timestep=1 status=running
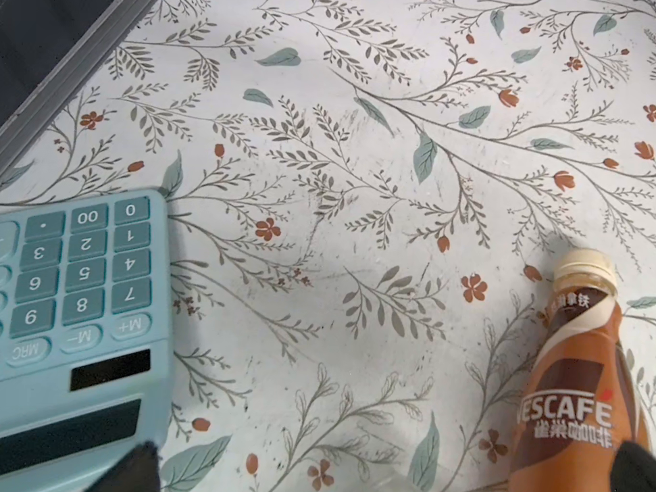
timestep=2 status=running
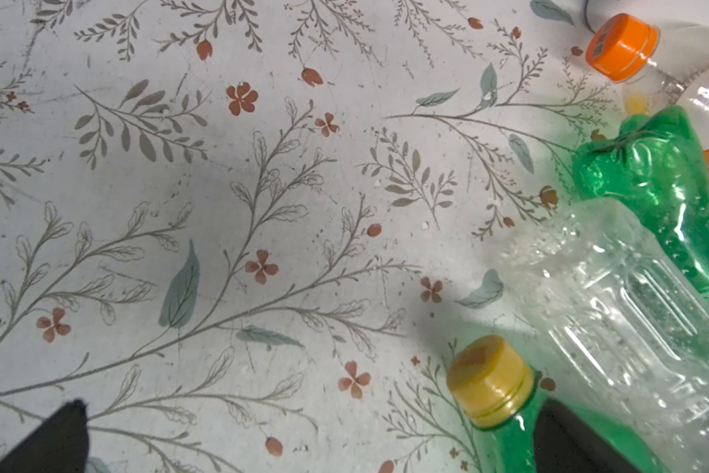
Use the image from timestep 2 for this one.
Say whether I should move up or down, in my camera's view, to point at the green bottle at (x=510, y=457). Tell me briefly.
Go down to aim at the green bottle at (x=510, y=457).
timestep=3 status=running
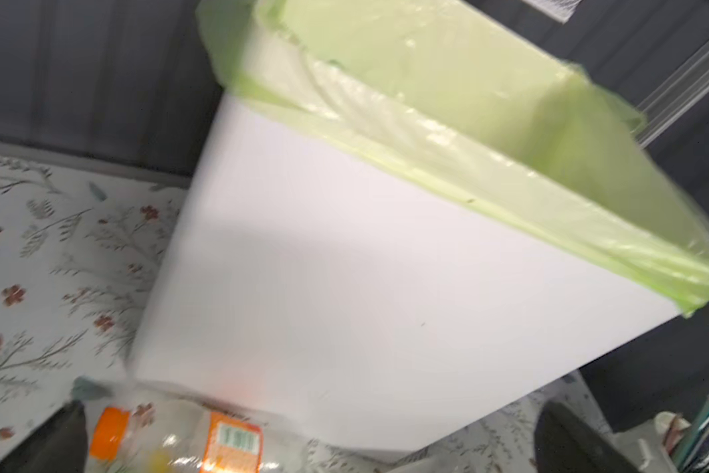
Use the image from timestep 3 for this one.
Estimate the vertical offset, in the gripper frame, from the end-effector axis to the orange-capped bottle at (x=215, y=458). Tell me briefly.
Just 21.2 centimetres down.
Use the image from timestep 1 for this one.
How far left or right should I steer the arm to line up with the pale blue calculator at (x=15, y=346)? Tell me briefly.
Best guess: 16.4 centimetres to the left.
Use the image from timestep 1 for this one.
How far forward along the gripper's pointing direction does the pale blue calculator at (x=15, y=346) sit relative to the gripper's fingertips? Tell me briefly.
Around 9.9 centimetres forward.
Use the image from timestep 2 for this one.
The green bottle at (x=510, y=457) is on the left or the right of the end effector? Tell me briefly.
Right for the green bottle at (x=510, y=457).
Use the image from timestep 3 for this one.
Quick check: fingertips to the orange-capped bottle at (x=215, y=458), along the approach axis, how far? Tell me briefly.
Around 13.2 centimetres to go.
